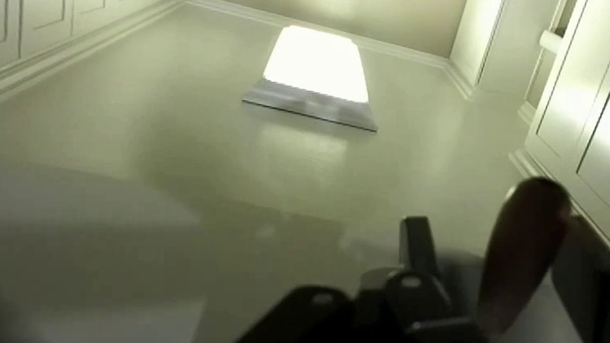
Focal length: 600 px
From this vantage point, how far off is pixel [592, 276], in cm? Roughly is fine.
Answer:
13 centimetres.
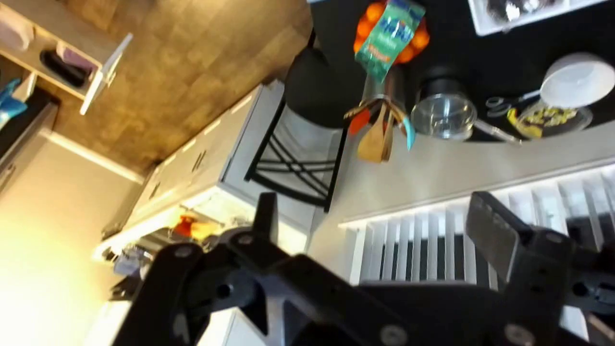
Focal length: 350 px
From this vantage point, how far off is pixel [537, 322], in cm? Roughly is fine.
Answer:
7 centimetres.
